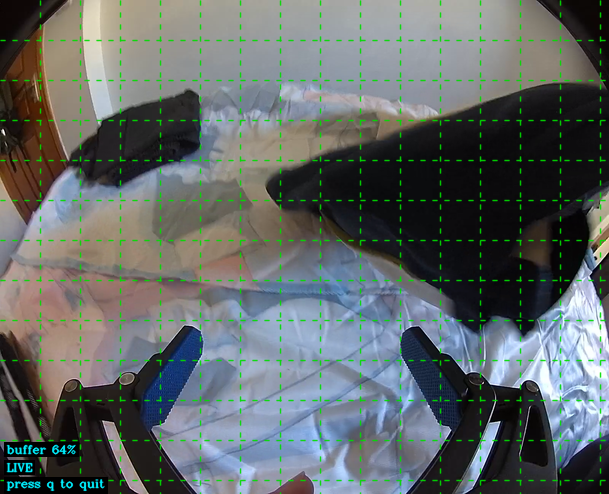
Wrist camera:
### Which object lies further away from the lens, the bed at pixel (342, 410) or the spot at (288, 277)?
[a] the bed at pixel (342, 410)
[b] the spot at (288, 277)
[b] the spot at (288, 277)

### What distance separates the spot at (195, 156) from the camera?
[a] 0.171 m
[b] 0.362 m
[b] 0.362 m

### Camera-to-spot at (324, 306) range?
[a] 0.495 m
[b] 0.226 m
[b] 0.226 m

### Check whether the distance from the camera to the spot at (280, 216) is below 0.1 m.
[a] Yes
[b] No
[b] No

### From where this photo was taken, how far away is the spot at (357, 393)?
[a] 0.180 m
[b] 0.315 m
[a] 0.180 m

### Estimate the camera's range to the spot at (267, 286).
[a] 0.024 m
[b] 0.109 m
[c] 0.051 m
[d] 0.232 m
[d] 0.232 m

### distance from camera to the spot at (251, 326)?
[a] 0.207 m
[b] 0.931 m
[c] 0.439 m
[a] 0.207 m

